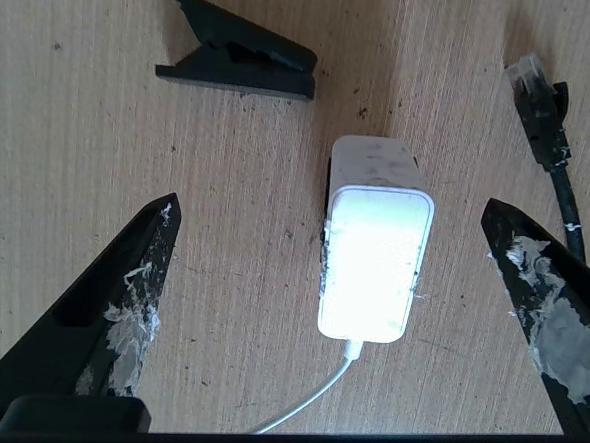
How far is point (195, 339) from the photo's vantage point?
19.1 centimetres

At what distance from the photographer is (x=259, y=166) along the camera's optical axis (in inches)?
6.73

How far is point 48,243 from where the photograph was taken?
18.0 cm

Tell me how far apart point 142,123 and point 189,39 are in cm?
4.0

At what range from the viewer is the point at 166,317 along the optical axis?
0.188m

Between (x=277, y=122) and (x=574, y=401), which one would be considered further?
(x=277, y=122)

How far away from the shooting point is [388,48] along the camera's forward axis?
0.159 m

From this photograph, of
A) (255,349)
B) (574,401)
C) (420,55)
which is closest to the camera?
(574,401)

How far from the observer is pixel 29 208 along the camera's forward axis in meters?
0.176

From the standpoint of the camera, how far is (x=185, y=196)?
6.84 inches

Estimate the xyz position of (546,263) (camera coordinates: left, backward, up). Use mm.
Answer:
(-59, -92, -10)

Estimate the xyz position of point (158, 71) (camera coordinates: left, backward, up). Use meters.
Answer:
(0.049, -0.143, 0.054)

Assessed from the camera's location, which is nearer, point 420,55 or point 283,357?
point 420,55

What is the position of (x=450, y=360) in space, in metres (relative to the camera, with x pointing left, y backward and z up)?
(-0.074, -0.187, -0.066)

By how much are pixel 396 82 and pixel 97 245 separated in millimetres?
149

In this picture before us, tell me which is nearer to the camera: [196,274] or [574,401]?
[574,401]

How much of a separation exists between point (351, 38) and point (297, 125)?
4.0 cm

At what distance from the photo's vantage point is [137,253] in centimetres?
9.5

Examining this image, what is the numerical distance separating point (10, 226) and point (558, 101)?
23.7 cm

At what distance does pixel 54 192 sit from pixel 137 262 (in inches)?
4.30

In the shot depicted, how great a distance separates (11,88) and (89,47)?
38mm

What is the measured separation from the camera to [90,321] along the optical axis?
80 mm

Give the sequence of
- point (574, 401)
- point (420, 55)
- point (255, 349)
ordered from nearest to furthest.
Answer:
point (574, 401), point (420, 55), point (255, 349)
